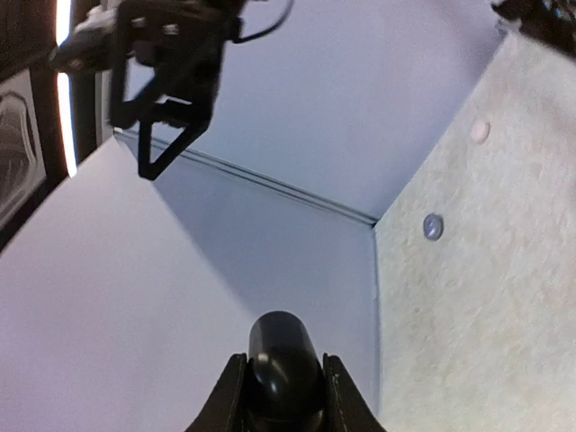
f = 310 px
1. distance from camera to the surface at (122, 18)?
~13 cm
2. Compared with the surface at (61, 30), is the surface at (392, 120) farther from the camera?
no
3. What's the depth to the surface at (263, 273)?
~76 cm
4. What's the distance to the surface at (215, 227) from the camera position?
~81 cm
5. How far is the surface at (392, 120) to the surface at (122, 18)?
~77 cm
